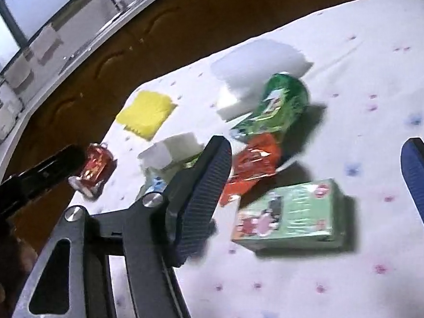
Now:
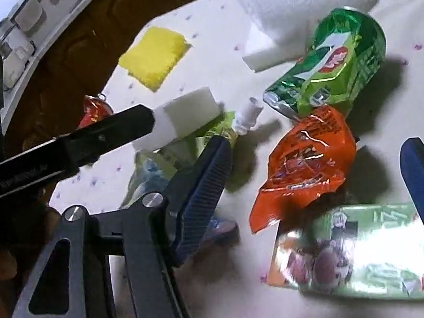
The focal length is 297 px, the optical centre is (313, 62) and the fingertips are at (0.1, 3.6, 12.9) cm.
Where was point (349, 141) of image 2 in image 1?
[277, 151]
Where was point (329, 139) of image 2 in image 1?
[266, 149]
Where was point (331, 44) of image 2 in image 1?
[273, 97]
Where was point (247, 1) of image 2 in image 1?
[218, 71]
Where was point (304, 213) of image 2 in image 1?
[252, 194]
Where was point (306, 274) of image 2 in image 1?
[254, 230]
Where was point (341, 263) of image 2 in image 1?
[273, 221]
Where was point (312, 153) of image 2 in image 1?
[255, 158]
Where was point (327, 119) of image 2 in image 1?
[265, 139]
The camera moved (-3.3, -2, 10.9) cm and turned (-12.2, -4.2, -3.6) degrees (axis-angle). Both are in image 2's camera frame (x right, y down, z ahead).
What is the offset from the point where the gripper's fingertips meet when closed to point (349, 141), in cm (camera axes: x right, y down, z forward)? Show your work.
In image 1: (277, 151)
Lens distortion: small
With the camera's turn undone = (277, 151) rotated by (12.2, 4.2, 3.6) degrees = (297, 83)
Disparity in y = 83 - 141 = -58 px
Pixels from centre = 83 - 62 = 21 px
Depth = (focal length * move down - pixels from centre * move ahead) / disparity = (297 * (-2) - 21 * 10.9) / (-58) = (-594 - 228.9) / (-58) = -822.9 / (-58) = 14.2 cm
Right of the camera = (x - centre x) * depth / focal length = (349 - 313) * 14.2 / 297 = 1.7 cm
Down from the camera = (y - centre y) * depth / focal length = (141 - 62) * 14.2 / 297 = 3.8 cm
Offset = (right, down, depth) - fingertips = (1.7, 3.8, 14.2) - (0.1, 3.6, 12.9) = (1.6, 0.2, 1.3) cm
If I closed now, would that point be between the fingertips? maybe
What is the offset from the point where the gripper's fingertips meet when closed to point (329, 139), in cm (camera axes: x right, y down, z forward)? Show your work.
In image 1: (266, 149)
Lens distortion: small
With the camera's turn undone = (266, 149) rotated by (12.2, 4.2, 3.6) degrees = (286, 81)
Disparity in y = 81 - 139 = -58 px
Pixels from centre = 81 - 62 = 19 px
Depth = (focal length * move down - pixels from centre * move ahead) / disparity = (297 * (-2) - 19 * 10.9) / (-58) = (-594 - 207.1) / (-58) = -801.1 / (-58) = 13.8 cm
Right of the camera = (x - centre x) * depth / focal length = (329 - 313) * 13.8 / 297 = 0.7 cm
Down from the camera = (y - centre y) * depth / focal length = (139 - 62) * 13.8 / 297 = 3.6 cm
Offset = (right, down, depth) - fingertips = (0.7, 3.6, 13.8) - (0.1, 3.6, 12.9) = (0.6, 0.0, 0.9) cm
If I closed now, would that point be between the fingertips? maybe
